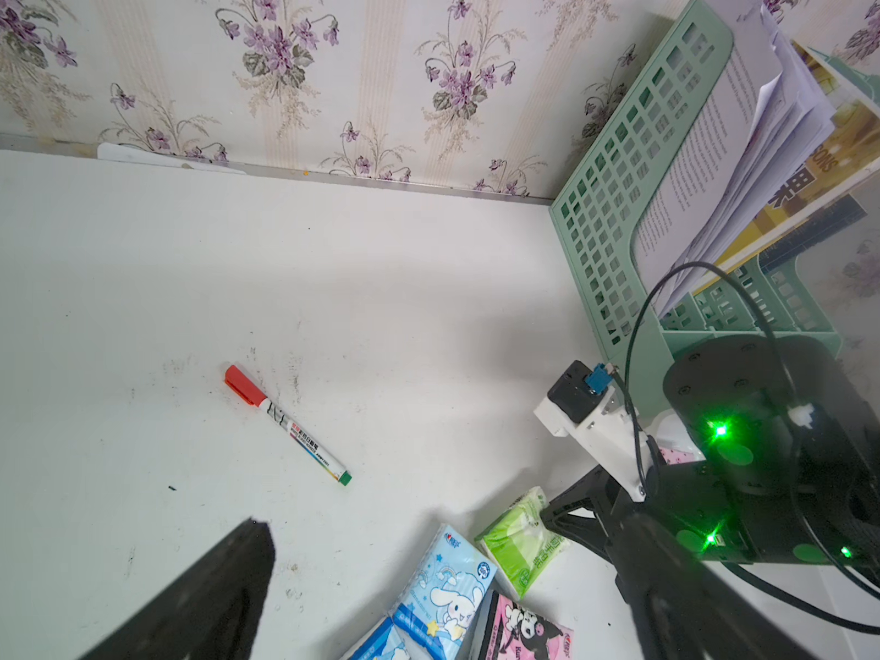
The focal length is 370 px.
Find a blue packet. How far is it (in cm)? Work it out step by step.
Pixel: (439, 603)
Edge pixels: (413, 577), (476, 612)
Span in pixels = √((476 - 413)² + (612 - 577)²) = 72 px
Actual span ≈ 5.4 cm
Distance from the camera = focal length × actual span / span in pixels = 370 × 5.4 / 72 = 27.8 cm
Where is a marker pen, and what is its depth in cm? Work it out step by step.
Pixel: (237, 381)
Edge pixels: (226, 371), (347, 483)
Span in pixels = √((347 - 226)² + (483 - 371)²) = 165 px
Actual span ≈ 14.2 cm
Distance from the camera = focal length × actual span / span in pixels = 370 × 14.2 / 165 = 31.8 cm
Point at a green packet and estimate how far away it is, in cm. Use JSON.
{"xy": [516, 542], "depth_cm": 32.1}
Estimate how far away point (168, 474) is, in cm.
28.9
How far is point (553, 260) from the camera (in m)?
0.542
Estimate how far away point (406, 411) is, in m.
0.370
